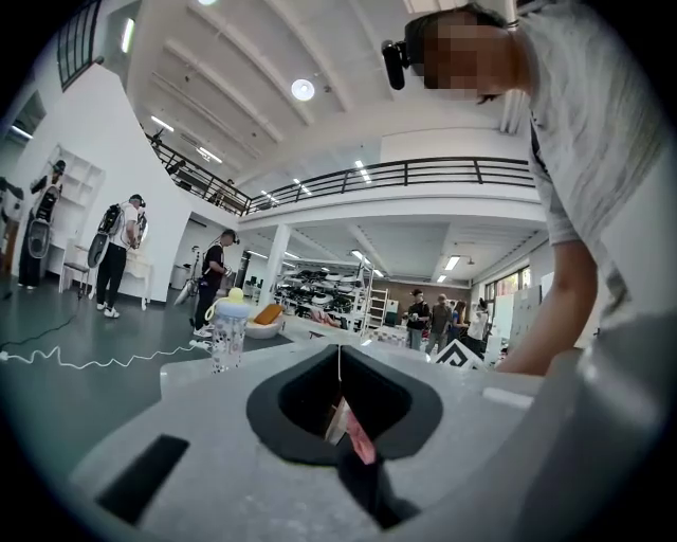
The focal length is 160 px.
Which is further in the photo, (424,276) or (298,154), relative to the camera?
(424,276)

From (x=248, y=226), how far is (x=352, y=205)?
3319 millimetres

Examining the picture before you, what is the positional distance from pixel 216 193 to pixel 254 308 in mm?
3722

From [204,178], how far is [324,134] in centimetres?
350.9

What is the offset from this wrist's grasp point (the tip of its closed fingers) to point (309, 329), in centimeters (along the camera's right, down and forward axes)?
(-59.4, 116.7, 292.5)

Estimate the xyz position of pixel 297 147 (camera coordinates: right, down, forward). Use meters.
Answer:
(-1.215, -3.587, 3.993)

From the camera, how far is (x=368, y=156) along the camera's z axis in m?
3.388

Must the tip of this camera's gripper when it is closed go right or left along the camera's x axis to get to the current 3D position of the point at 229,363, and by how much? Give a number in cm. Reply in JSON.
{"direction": "left", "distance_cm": 26.5}

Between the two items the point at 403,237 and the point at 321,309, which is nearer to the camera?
the point at 321,309

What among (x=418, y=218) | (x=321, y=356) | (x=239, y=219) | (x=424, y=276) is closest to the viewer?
(x=321, y=356)

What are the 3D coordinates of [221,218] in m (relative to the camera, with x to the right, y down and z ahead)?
(-3.498, -1.495, 4.032)

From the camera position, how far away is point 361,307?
2.749 meters

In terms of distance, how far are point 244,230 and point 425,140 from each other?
208.32 inches

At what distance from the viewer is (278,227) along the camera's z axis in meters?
3.545

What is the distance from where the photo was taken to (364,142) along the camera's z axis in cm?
328.7

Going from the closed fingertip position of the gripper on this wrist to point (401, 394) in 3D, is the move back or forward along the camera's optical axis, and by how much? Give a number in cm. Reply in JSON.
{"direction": "back", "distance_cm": 5.4}

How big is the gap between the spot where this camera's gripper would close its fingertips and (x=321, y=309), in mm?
2662

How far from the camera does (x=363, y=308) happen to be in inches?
108.25

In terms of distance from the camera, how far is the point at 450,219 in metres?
2.143

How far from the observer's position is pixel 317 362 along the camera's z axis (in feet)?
0.275

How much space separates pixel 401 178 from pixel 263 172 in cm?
424.7

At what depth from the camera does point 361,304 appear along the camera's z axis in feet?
9.013

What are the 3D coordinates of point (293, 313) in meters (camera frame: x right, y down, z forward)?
(-1.004, 1.006, 3.395)

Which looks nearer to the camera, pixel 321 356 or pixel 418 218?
pixel 321 356

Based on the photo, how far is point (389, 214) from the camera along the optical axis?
8.061ft

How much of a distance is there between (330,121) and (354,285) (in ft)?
15.264

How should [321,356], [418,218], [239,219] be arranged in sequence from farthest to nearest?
1. [239,219]
2. [418,218]
3. [321,356]
